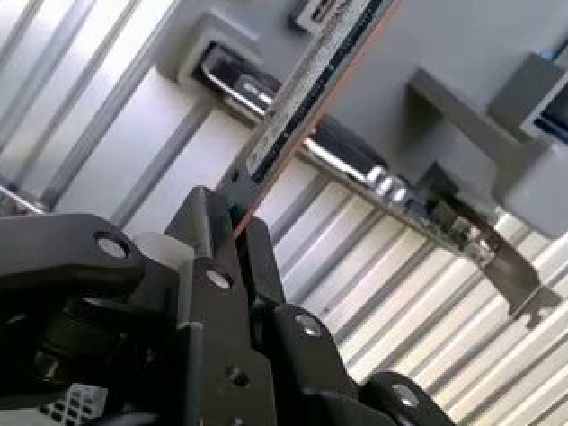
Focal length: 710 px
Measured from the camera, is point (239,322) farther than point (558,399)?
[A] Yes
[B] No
B

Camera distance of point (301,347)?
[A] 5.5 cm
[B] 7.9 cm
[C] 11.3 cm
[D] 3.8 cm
C

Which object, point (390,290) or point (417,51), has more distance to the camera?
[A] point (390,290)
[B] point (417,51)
A

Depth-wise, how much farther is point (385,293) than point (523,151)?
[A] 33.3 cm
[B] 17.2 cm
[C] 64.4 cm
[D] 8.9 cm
B

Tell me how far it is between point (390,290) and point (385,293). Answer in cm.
0.4 cm.

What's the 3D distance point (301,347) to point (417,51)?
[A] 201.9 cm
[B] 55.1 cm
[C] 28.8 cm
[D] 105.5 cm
C

